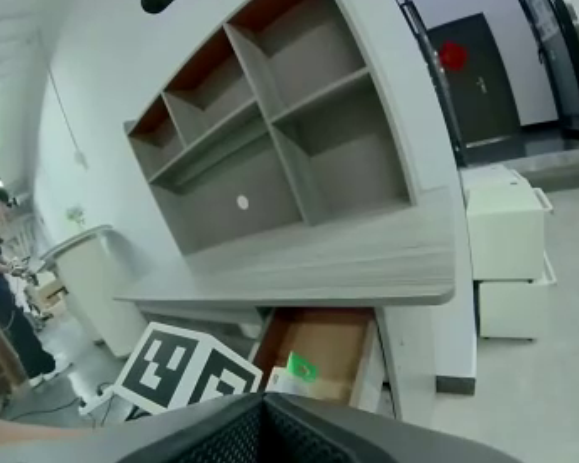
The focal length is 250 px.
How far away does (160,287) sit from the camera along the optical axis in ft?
2.037

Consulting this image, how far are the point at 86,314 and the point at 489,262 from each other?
1.833 m

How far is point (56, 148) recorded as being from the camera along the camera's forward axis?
155.9 cm

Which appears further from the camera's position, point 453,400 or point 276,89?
point 453,400

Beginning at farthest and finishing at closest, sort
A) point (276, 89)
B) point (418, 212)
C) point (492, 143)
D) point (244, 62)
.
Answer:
point (492, 143) > point (276, 89) > point (244, 62) > point (418, 212)

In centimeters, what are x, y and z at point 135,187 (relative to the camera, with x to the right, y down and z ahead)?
(-75.5, -23.7, 113.1)

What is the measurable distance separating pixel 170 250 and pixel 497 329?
1.481m

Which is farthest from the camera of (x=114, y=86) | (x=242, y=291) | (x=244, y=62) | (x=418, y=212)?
(x=114, y=86)

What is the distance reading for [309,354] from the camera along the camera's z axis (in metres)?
0.373

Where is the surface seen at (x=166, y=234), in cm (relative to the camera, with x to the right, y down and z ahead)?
(-58.4, 0.3, 113.5)

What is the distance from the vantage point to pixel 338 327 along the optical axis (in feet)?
1.275

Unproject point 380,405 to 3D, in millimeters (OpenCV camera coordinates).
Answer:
(129, 234, 290)

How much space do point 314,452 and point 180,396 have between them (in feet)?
0.353

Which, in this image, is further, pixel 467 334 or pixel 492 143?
pixel 492 143

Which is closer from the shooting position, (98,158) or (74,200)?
(98,158)

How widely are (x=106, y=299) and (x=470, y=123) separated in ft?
16.422

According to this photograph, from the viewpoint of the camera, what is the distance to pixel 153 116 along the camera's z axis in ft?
2.613

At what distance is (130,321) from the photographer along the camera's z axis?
1.228m

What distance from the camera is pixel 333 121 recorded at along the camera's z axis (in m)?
0.601

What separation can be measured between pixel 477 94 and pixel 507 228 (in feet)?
13.251

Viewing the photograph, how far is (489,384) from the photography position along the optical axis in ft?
2.186

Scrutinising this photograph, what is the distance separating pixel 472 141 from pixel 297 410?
15.909 ft

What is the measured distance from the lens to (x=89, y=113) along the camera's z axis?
112.2 cm
